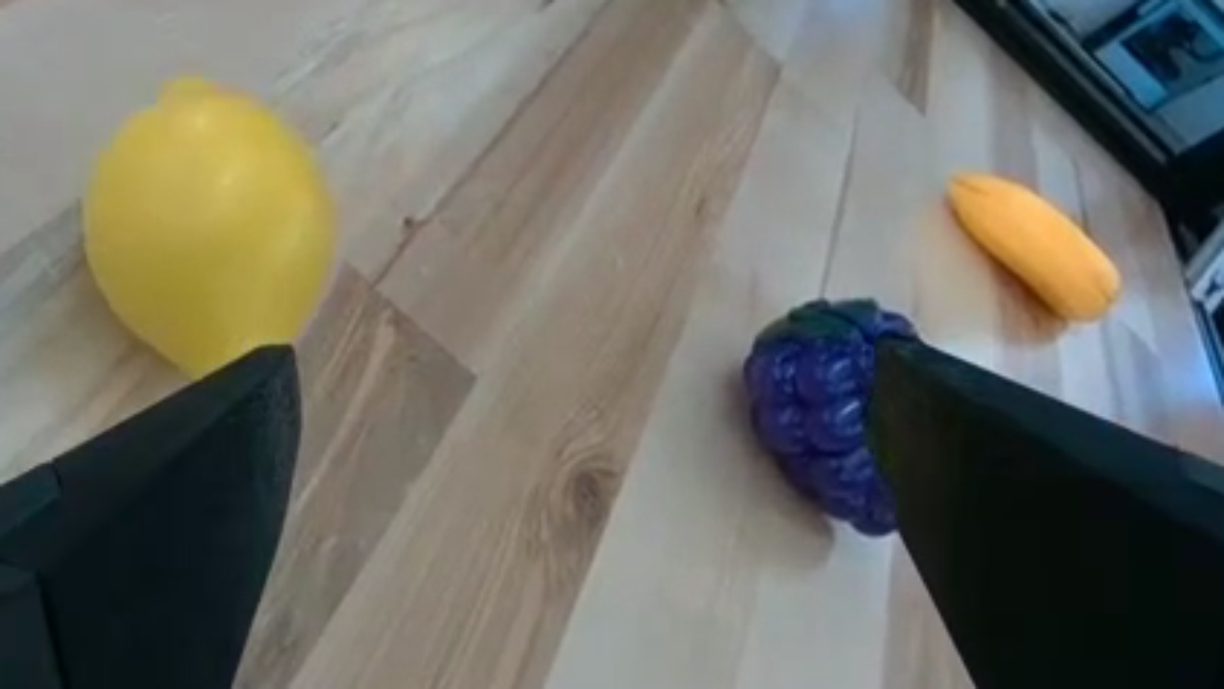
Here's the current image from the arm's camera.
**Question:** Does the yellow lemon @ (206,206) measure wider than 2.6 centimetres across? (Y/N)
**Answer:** Y.

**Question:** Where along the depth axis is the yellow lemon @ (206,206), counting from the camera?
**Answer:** 15.3 centimetres.

